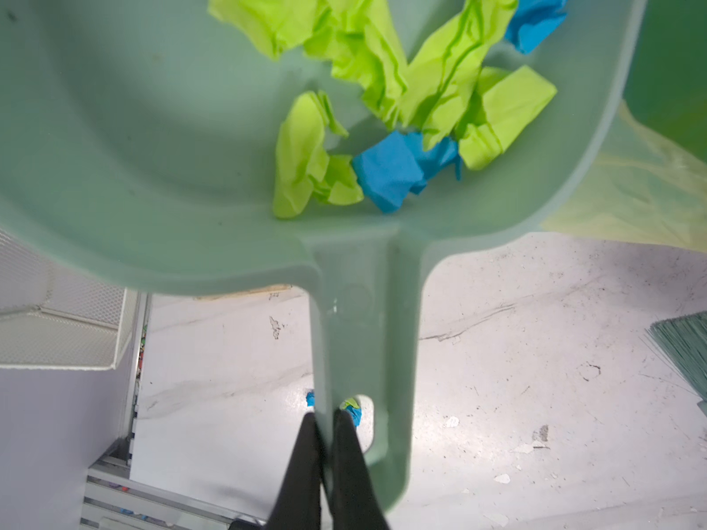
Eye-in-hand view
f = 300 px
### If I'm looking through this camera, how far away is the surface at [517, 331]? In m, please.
Looks like 0.371 m.

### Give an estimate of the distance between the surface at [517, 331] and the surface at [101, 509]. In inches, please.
Approximately 23.9 in.

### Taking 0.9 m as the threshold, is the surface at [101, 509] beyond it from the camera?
nope

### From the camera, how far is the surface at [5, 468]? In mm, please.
That's 294 mm.

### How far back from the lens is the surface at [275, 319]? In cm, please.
Roughly 38.0 cm.

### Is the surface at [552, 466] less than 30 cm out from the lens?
nope

